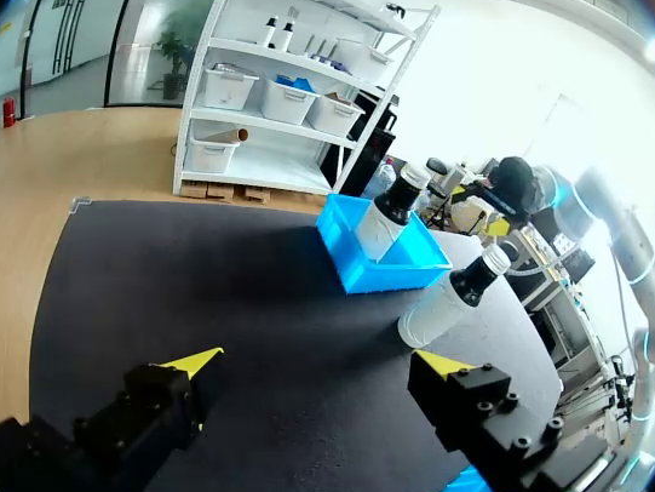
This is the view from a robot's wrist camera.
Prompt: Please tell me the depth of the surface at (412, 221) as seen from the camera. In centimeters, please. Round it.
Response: 55

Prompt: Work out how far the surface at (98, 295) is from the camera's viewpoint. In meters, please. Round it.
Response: 0.21

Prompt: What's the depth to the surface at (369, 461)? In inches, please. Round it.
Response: 8

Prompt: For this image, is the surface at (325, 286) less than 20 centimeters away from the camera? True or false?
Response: false

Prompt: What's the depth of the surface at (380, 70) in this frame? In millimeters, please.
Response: 1266

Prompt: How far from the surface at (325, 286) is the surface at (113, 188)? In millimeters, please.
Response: 1694

